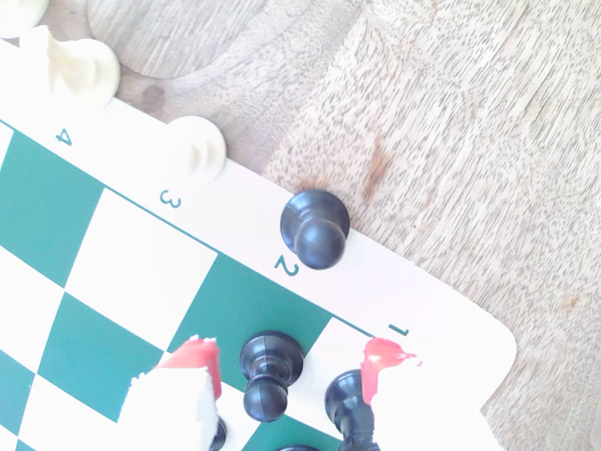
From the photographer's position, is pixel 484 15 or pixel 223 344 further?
pixel 223 344

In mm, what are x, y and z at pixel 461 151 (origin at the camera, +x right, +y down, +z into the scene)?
(44, -21, 147)

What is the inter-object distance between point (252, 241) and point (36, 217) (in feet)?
0.225

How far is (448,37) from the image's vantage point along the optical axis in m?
0.139

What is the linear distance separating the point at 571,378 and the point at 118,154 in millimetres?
164

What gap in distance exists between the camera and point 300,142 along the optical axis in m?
0.148

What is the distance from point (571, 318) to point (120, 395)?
0.151m

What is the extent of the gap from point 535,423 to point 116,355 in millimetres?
145

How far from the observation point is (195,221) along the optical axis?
15.2cm

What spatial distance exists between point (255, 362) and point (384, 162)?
0.217 feet

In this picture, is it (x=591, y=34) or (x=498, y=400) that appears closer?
(x=591, y=34)

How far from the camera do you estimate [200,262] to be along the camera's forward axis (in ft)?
0.509

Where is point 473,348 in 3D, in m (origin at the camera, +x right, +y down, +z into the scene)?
(0.053, 0.038, 0.160)

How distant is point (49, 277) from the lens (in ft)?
0.516

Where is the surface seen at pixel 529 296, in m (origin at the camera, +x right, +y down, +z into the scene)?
(0.071, 0.022, 0.158)

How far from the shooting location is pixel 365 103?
5.69 inches

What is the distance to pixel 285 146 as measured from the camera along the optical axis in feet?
0.486

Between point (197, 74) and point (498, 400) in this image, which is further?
point (498, 400)

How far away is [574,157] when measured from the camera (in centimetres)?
14.7

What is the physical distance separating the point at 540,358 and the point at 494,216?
0.176 ft

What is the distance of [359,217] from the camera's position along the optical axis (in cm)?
15.3
